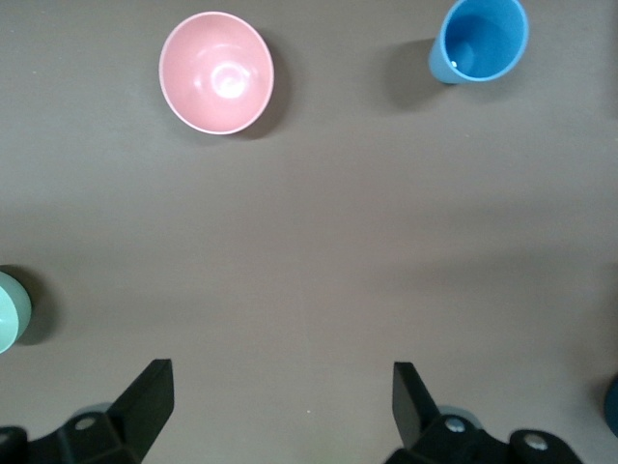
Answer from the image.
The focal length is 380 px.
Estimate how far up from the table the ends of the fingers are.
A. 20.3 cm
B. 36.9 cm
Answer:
B. 36.9 cm
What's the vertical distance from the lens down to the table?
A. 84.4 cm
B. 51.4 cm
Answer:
B. 51.4 cm
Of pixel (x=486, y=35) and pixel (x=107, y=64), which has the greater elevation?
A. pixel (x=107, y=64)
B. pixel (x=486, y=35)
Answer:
B. pixel (x=486, y=35)
